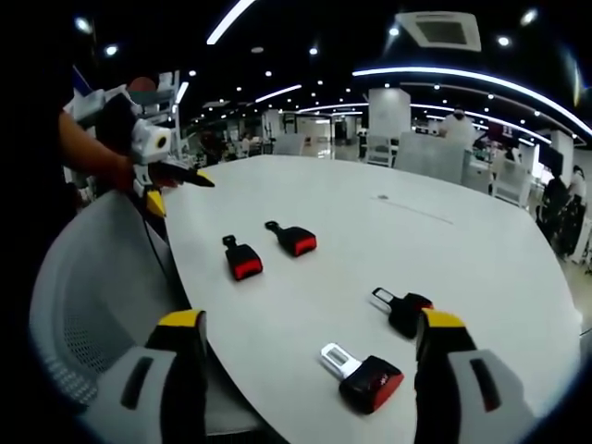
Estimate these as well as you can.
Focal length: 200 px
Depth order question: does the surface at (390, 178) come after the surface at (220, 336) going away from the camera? yes
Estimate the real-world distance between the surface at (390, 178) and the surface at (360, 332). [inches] approx. 33 in
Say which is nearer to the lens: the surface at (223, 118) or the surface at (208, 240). the surface at (208, 240)
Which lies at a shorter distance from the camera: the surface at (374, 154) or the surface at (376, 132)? the surface at (374, 154)
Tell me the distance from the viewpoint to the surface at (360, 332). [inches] approx. 8 in
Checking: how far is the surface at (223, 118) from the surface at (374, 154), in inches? approx. 204 in
